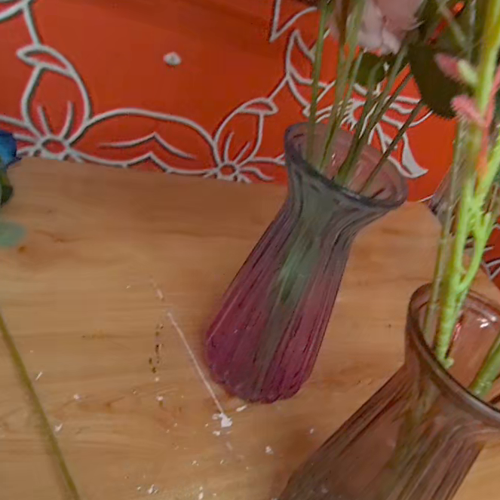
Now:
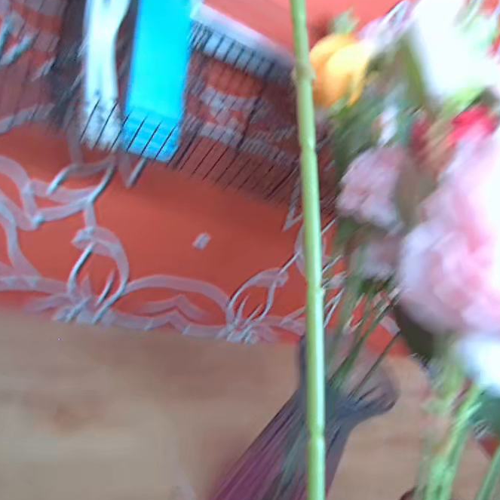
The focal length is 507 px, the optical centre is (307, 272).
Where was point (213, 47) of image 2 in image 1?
out of view
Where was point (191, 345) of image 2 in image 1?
[174, 186]
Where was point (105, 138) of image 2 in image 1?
out of view
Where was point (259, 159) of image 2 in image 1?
out of view
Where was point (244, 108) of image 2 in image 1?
out of view
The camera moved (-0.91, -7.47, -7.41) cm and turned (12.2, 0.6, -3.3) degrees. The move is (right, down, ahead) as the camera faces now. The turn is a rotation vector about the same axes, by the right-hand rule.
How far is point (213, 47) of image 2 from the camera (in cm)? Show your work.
Same point in image 1: out of view, so can't triangulate
Depth ~ 56.2 cm
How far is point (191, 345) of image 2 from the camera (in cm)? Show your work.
Same point in image 1: (174, 186)
Lens distortion: small, but non-square pixels can throw off triangulation
Depth ~ 75.6 cm
